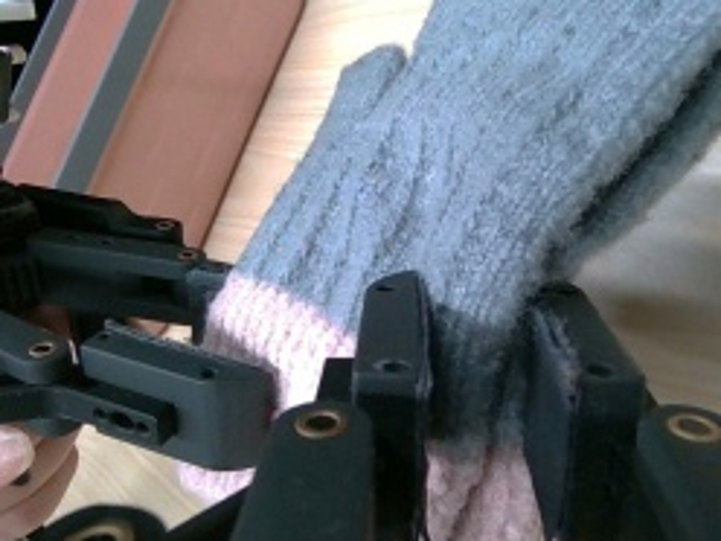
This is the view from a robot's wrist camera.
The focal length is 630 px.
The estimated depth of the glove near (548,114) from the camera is 9.0cm.
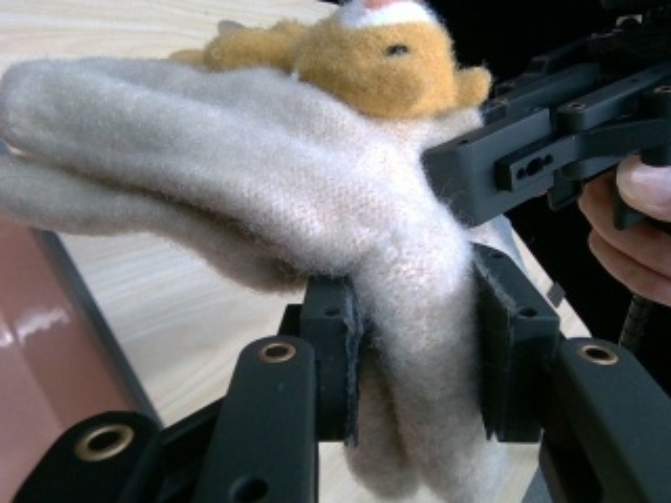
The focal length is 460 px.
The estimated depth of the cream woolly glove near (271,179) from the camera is 8.2cm.
